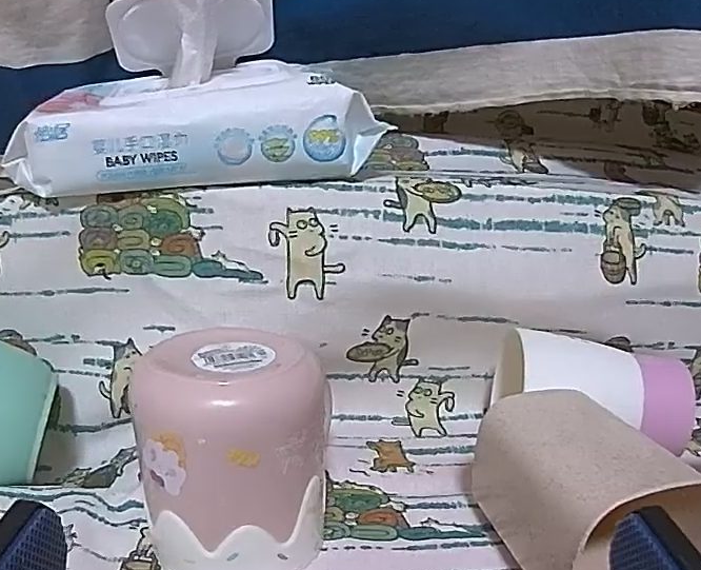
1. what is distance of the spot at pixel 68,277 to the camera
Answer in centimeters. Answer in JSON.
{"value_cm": 36.3}
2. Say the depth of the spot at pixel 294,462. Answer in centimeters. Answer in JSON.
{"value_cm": 24.8}
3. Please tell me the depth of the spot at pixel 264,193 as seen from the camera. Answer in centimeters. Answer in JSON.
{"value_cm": 36.4}
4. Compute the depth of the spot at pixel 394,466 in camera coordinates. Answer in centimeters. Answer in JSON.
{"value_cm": 34.8}
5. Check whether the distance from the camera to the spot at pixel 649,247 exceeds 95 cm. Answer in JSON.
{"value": false}
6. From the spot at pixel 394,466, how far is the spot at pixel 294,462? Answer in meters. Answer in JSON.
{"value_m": 0.115}
